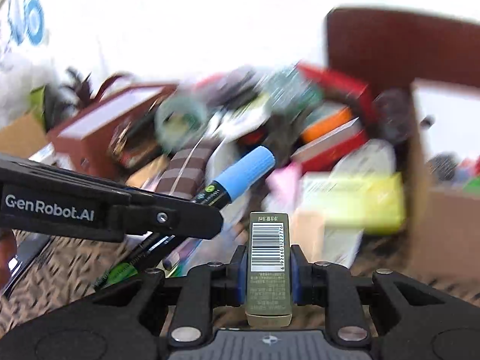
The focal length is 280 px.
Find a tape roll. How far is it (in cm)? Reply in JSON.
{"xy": [183, 120], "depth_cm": 50.1}
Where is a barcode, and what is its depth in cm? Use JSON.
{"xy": [267, 256], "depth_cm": 12.1}
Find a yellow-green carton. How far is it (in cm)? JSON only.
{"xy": [361, 203], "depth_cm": 31.2}
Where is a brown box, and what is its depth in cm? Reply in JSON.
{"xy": [88, 143], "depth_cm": 43.5}
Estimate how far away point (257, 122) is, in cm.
37.3
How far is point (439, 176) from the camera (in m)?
0.362
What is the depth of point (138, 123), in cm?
44.1
